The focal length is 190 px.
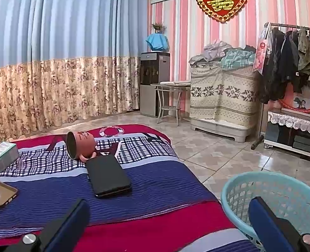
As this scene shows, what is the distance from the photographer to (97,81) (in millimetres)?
2780

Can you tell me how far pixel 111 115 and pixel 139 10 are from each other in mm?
1873

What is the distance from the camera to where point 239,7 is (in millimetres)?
2034

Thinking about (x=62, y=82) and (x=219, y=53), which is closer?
(x=219, y=53)

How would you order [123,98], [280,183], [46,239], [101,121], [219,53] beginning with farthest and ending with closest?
1. [123,98]
2. [101,121]
3. [219,53]
4. [280,183]
5. [46,239]

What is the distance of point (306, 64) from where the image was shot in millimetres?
1293

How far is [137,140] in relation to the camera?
0.611m

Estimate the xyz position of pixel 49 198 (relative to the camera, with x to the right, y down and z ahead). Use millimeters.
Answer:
(-221, 145, 338)

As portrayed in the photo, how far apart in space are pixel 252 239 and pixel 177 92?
2700 millimetres

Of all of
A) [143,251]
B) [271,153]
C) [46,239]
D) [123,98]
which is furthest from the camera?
[123,98]

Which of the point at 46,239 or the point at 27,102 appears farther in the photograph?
the point at 27,102

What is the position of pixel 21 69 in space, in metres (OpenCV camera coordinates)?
(-1.669, -0.732, 1.920)

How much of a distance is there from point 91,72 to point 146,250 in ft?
9.130

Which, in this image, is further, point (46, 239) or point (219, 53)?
point (219, 53)

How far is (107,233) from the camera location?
26.4 centimetres

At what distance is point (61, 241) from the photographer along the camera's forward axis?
0.069 m

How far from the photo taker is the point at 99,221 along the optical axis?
11.51 inches

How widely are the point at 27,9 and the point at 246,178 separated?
281.1 cm

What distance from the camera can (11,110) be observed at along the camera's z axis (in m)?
1.939

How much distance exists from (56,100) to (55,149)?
7.049ft

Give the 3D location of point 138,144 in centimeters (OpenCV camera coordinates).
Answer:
(-5.1, 5.6, 58.3)

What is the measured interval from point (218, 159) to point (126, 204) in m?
1.437

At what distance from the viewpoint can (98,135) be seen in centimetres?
63.4
